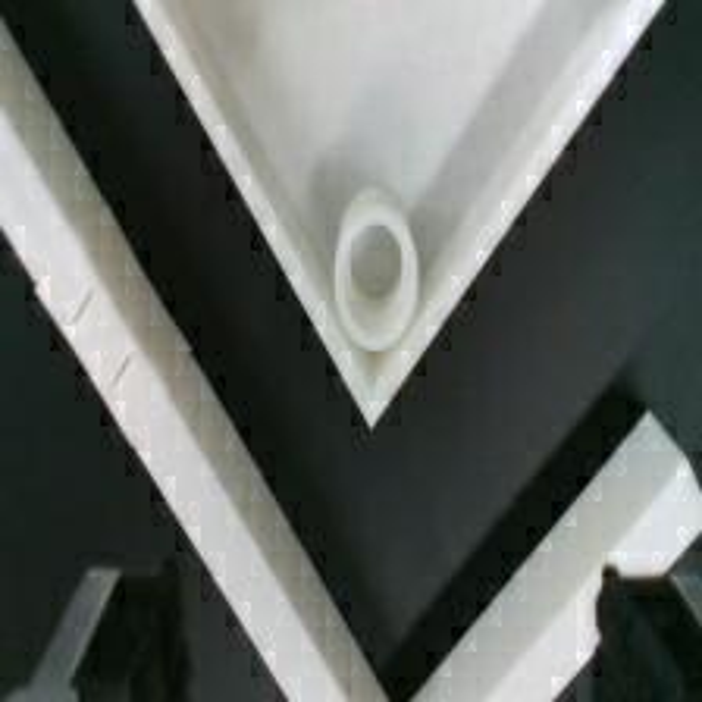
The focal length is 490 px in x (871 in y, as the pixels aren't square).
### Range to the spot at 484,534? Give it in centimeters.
Approx. 24.4 cm

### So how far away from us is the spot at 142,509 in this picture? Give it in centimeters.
Approx. 24.5 cm

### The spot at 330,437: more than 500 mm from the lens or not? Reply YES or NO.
NO

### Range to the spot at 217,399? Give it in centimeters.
Approx. 23.2 cm

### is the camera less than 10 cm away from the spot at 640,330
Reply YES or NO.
NO

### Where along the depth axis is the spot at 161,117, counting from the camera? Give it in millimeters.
Approx. 211 mm

